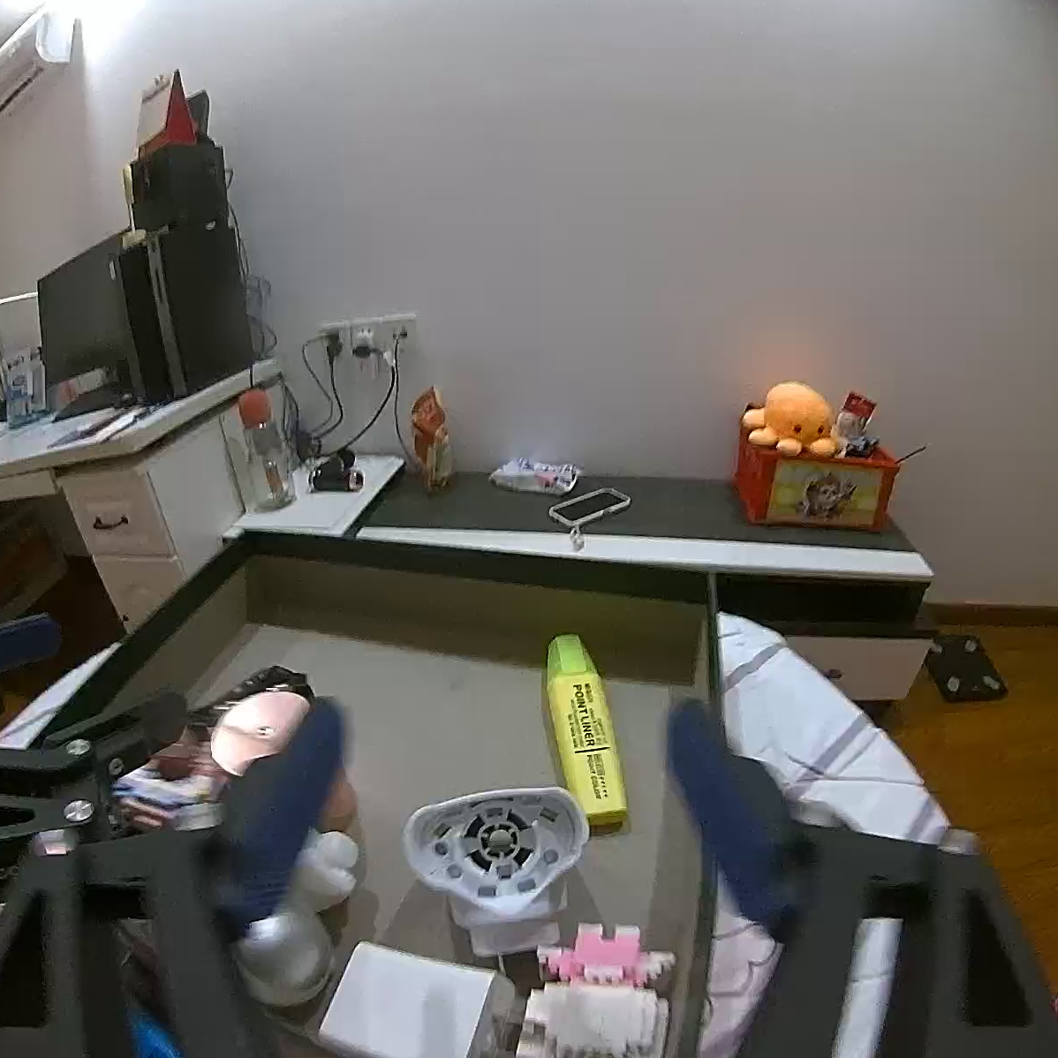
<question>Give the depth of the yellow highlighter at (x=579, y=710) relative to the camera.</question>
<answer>Approx. 0.234 metres.</answer>
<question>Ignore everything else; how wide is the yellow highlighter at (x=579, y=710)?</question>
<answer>Approx. 0.025 metres.</answer>
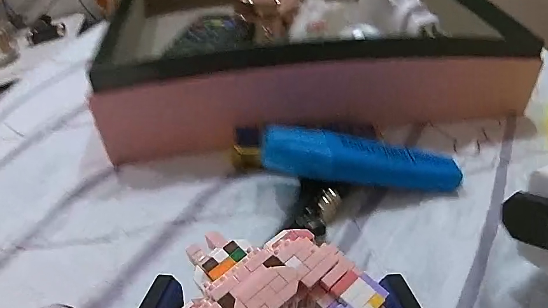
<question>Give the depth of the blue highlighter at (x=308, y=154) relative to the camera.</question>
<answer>Approx. 0.174 metres.</answer>
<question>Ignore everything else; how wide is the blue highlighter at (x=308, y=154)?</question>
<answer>Approx. 0.022 metres.</answer>
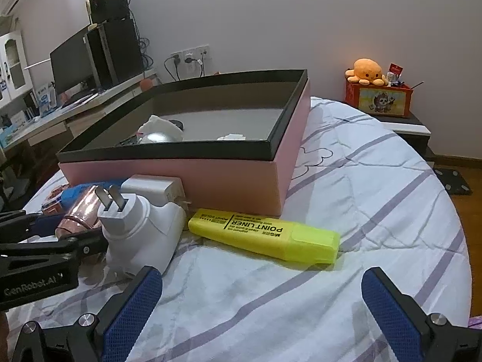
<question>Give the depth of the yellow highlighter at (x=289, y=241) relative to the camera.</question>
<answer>Approx. 0.136 metres.</answer>
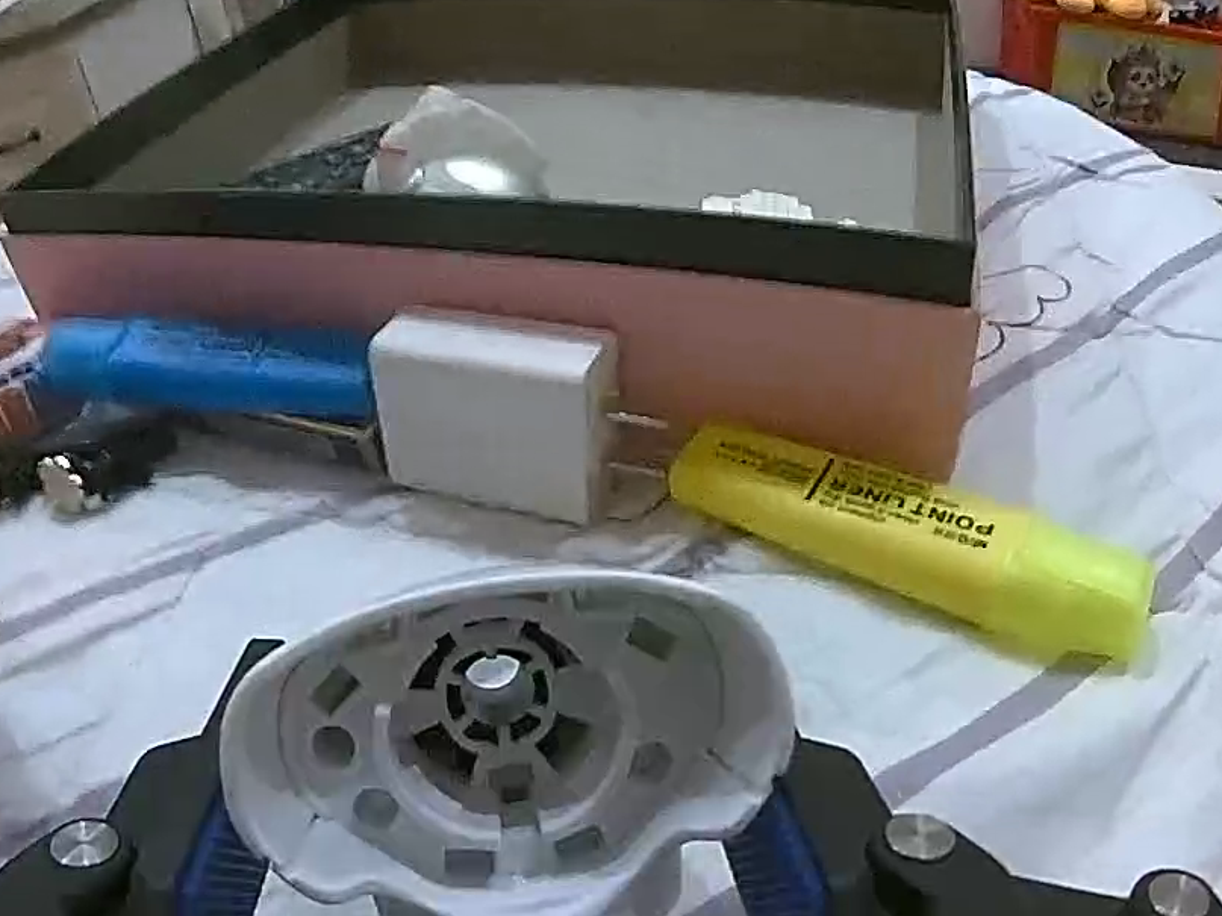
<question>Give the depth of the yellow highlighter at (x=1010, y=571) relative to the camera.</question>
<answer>Approx. 0.149 metres.</answer>
